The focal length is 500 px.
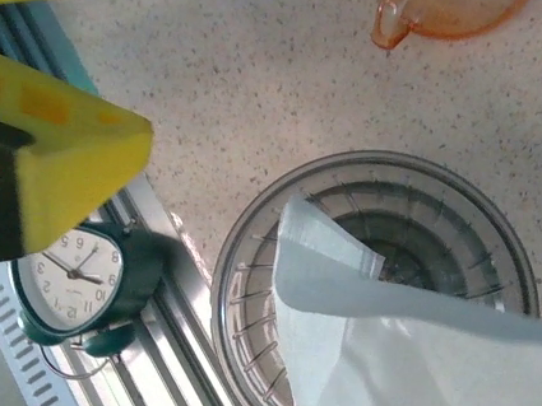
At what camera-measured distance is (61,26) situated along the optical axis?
0.414 meters

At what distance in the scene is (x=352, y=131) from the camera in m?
0.343

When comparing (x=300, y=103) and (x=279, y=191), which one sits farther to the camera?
(x=300, y=103)

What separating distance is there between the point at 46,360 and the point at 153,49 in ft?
0.790

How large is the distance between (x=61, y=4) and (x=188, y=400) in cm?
32.5

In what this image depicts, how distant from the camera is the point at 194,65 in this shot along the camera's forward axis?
0.380 meters

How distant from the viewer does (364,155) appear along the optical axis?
16.4cm

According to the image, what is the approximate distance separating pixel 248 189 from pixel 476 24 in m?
0.185

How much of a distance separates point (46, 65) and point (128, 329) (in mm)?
225

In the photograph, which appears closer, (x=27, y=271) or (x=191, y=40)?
(x=27, y=271)

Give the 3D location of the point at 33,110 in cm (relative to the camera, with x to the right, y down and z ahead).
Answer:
(-5.1, -2.0, 11.0)

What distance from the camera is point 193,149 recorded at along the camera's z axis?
37.1 cm

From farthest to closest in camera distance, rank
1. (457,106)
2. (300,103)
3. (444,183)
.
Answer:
(300,103) > (457,106) > (444,183)

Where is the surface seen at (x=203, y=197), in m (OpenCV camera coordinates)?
(-0.048, -0.003, 0.363)

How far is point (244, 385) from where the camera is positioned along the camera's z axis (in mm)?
166

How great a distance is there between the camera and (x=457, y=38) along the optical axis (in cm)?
33.3

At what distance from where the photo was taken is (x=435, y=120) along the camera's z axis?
12.98 inches
